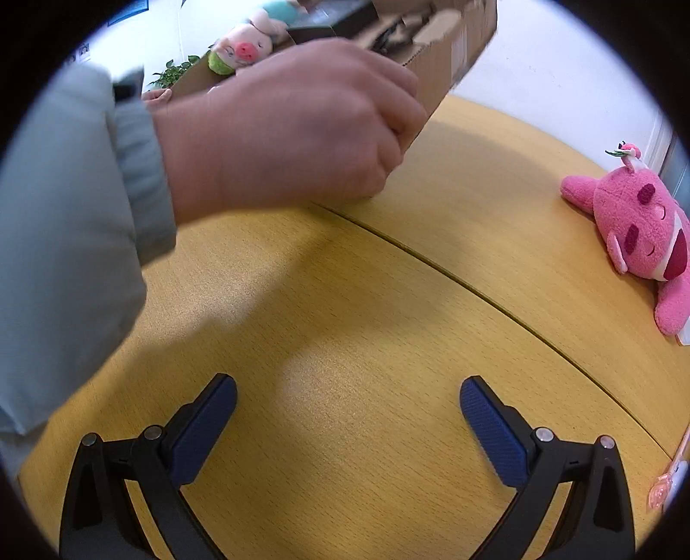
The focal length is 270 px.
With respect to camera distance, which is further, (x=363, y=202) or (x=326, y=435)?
(x=363, y=202)

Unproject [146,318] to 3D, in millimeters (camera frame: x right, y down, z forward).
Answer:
(-121, 13, 127)

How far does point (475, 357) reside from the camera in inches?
4.46

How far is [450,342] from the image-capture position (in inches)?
4.68

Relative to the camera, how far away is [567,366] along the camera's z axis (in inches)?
4.16

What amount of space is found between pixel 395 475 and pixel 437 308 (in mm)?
83

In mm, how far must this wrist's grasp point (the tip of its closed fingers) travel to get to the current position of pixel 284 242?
88

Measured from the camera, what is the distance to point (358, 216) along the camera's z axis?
0.176 metres

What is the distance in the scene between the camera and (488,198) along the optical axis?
19.9cm

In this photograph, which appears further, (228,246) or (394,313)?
(228,246)

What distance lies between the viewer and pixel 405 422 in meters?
0.097

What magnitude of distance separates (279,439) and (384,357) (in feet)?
0.189

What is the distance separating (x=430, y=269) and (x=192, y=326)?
136mm

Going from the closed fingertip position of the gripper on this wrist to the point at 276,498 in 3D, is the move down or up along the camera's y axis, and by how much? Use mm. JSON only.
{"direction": "down", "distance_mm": 41}

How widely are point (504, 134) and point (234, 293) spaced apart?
1.684 feet

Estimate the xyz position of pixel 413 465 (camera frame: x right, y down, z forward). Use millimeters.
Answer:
(26, 66, 86)

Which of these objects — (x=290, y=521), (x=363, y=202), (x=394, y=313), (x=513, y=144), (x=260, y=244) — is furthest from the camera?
(x=513, y=144)

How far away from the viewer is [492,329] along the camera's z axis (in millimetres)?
122

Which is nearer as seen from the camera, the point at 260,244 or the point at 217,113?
the point at 217,113

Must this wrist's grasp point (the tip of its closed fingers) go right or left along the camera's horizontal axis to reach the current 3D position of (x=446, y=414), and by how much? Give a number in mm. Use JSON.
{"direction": "right", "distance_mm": 41}

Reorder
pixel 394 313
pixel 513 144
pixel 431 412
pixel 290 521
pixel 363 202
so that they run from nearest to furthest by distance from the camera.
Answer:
1. pixel 290 521
2. pixel 431 412
3. pixel 394 313
4. pixel 363 202
5. pixel 513 144

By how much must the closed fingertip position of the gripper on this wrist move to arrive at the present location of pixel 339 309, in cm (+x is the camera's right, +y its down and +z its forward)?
(-0.5, -3.1, 0.2)

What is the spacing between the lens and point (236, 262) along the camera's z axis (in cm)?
15.2

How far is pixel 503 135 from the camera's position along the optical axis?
1.151 ft

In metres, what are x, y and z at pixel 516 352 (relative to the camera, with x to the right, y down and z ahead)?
(0.087, 0.028, 0.114)

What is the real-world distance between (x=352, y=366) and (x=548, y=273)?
15.1 centimetres

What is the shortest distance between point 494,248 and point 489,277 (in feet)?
0.101
